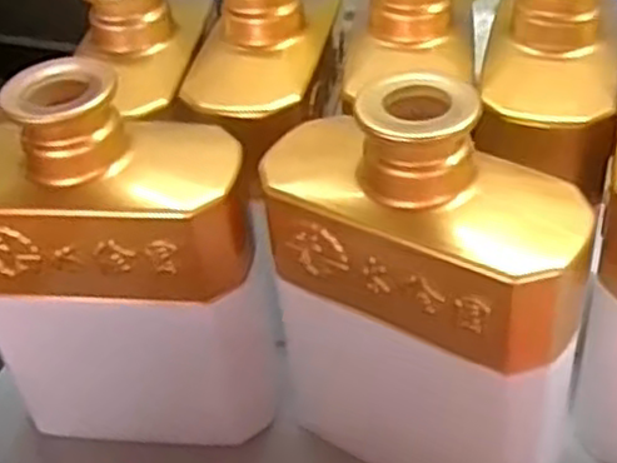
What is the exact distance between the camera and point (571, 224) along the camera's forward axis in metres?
0.26

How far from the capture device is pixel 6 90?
0.925ft

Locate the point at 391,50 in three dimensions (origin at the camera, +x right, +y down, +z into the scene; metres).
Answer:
(0.034, -0.074, 0.345)

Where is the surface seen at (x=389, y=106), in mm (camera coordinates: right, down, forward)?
(25, -38, 260)

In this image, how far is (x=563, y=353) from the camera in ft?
0.92

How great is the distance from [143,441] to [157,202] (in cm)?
13.2

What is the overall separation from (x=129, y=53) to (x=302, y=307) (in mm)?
132

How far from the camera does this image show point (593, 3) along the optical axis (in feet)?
1.06

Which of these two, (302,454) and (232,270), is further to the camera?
(302,454)

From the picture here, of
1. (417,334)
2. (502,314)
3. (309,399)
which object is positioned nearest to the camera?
(502,314)

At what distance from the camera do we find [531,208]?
0.27 meters

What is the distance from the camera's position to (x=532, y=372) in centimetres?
27.8

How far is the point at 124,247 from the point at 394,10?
5.64 inches

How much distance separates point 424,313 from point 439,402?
0.153 feet

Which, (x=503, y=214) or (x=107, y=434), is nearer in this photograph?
(x=503, y=214)

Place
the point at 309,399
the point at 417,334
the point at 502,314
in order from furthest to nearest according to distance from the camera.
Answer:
the point at 309,399
the point at 417,334
the point at 502,314

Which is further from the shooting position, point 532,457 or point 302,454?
point 302,454

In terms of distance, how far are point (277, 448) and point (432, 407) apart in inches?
3.61

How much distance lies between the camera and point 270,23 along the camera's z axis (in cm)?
35.0

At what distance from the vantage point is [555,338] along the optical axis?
0.27 m

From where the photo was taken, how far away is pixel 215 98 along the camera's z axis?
0.33 metres

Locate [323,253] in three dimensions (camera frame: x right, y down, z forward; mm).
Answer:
(5, 7, 287)
